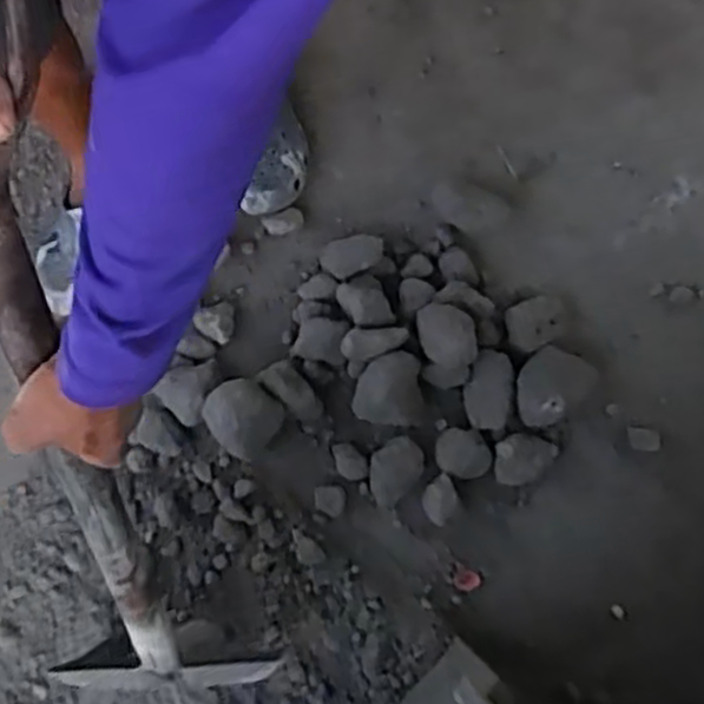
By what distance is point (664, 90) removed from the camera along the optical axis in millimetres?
1243

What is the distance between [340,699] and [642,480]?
0.480 metres

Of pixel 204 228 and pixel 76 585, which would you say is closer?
pixel 204 228

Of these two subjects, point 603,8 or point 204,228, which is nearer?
point 204,228

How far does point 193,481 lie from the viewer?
112.6 cm

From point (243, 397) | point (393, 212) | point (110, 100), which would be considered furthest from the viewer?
point (393, 212)

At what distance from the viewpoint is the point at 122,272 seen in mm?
399

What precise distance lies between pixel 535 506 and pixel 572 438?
103mm

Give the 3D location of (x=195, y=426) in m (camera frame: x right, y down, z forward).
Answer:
(-0.208, 0.089, 1.130)

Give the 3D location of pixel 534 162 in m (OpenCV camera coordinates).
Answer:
(0.261, -0.280, 1.225)

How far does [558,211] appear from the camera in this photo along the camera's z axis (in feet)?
4.005

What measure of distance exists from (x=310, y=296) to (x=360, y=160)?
21.3 centimetres

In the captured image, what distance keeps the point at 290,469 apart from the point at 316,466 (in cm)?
3.5

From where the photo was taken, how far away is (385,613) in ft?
3.758

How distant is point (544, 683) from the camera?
1.210 m

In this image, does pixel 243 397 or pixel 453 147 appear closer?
pixel 243 397

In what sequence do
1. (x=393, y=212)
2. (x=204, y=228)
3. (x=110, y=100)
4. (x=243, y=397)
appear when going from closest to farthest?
(x=110, y=100) → (x=204, y=228) → (x=243, y=397) → (x=393, y=212)

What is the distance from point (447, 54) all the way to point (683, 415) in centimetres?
59.7

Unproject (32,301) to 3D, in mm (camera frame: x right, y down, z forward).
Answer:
(-179, -30, 460)

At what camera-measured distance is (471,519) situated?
1.228 metres

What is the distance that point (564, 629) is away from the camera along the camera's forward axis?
1210 millimetres

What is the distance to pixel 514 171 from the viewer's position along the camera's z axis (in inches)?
47.93

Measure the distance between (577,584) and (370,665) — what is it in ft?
0.966
